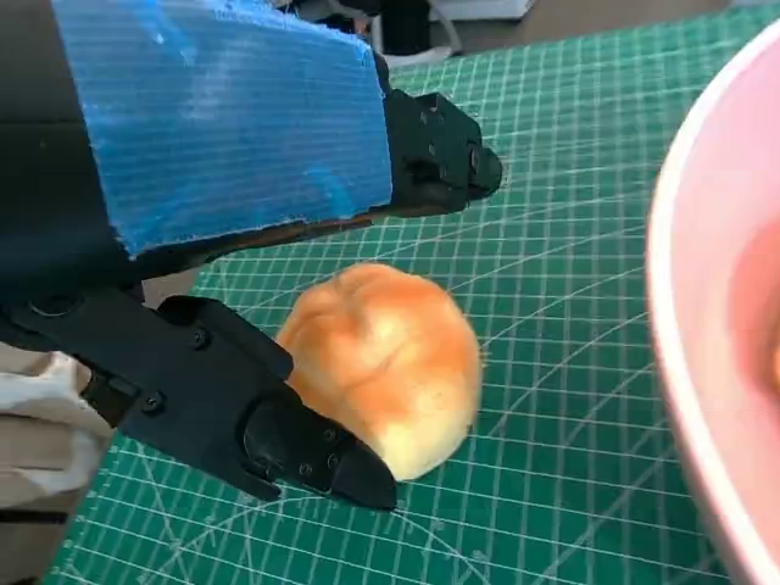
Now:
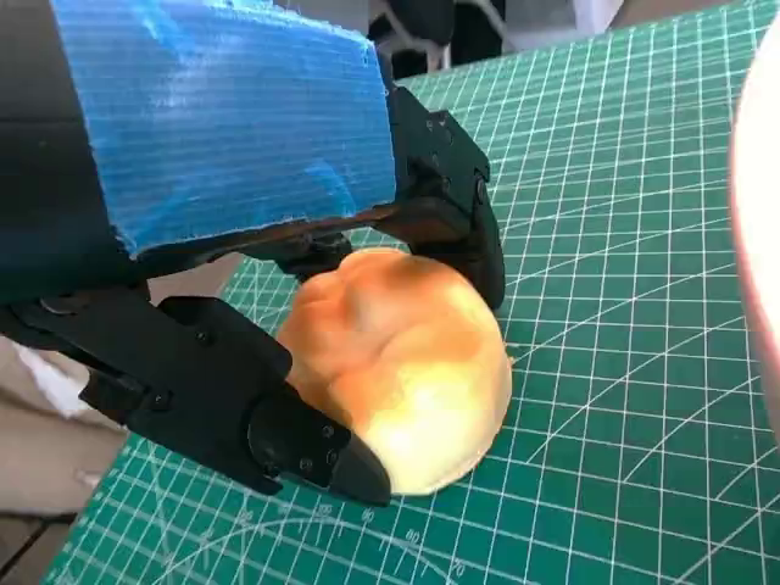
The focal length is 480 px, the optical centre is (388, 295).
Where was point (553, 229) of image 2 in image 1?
[500, 233]
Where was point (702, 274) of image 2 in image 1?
[621, 275]
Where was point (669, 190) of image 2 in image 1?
[594, 200]
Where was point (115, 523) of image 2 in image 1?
[114, 517]
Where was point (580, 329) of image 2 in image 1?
[526, 323]
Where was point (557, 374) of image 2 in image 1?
[509, 362]
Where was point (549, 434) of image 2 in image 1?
[504, 412]
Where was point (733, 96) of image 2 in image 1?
[644, 116]
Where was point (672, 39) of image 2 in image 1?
[595, 56]
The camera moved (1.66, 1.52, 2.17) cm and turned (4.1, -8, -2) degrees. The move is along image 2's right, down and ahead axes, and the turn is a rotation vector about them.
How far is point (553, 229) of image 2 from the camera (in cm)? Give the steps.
Match in image 1: (500, 233)
Lens distortion: small
With the camera's turn undone = (500, 233) rotated by (-4.1, 8, 2) degrees = (574, 271)
Disparity in y = 271 - 229 = 42 px
Pixels from centre = 271 - 295 = -24 px
Depth = (focal length × move down - pixels from centre × move ahead) / disparity = (480 × 1.52 - (-24) × 2.17) / 42 = (729.6 - (-52.08)) / 42 = 781.68 / 42 = 18.6 cm
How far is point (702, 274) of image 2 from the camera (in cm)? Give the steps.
Match in image 1: (621, 275)
Lens distortion: small
With the camera's turn undone = (621, 275) rotated by (-4.1, 8, 2) degrees = (711, 319)
Disparity in y = 319 - 274 = 45 px
Pixels from centre = 319 - 295 = 24 px
Depth = (focal length × move down - pixels from centre × move ahead) / disparity = (480 × 1.52 - 24 × 2.17) / 45 = (729.6 - 52.08) / 45 = 677.52 / 45 = 15.1 cm
